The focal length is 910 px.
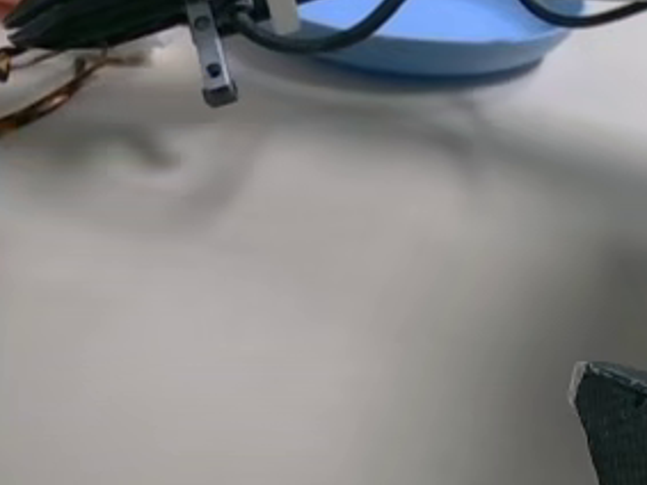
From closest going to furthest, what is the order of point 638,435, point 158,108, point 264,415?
point 638,435 < point 264,415 < point 158,108

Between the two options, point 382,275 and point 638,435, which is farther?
point 382,275

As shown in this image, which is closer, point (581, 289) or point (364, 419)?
point (364, 419)

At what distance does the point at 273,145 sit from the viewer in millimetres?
392

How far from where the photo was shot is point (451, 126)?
0.432m

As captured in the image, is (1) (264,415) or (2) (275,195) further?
(2) (275,195)

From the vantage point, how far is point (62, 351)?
259mm

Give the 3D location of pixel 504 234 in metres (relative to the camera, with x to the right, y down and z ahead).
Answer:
(0.066, -0.002, 0.352)

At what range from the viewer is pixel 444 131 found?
1.399 feet

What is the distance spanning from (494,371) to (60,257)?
0.146 m

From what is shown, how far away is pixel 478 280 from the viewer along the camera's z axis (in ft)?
1.057

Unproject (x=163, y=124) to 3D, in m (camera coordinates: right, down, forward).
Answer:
(-0.070, -0.052, 0.396)

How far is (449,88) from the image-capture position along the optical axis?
0.471 m

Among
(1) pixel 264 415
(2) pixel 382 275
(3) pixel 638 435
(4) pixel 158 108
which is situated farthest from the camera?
(4) pixel 158 108

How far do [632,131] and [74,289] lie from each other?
286 millimetres

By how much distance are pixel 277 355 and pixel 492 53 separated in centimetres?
25.1

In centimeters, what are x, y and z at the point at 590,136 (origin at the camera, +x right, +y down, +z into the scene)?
(12.0, -4.8, 44.1)

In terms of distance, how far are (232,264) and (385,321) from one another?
5.6cm

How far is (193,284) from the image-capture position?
0.297m

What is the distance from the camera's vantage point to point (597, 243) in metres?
0.355

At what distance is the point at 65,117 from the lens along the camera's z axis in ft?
1.284

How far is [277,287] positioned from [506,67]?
0.238m

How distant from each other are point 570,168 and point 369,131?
8.7 centimetres
